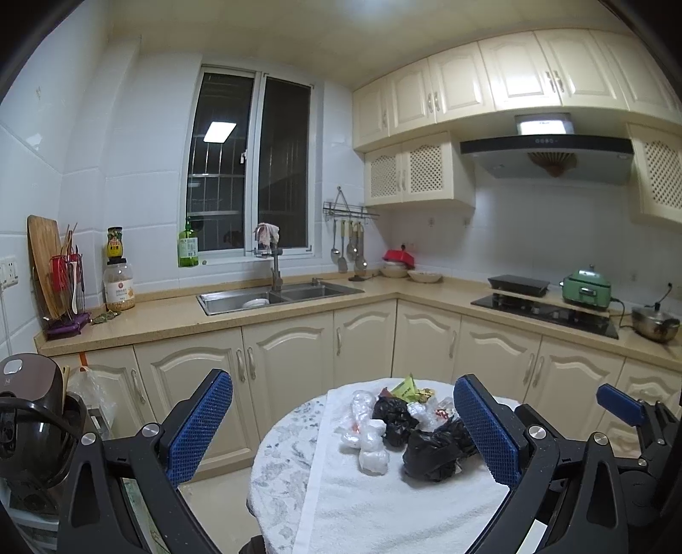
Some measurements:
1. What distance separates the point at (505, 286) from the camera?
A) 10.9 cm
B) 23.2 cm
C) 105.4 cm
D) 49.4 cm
C) 105.4 cm
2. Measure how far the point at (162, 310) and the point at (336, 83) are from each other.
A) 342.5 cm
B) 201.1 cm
B) 201.1 cm
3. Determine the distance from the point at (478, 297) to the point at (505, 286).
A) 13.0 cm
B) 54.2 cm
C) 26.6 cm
C) 26.6 cm
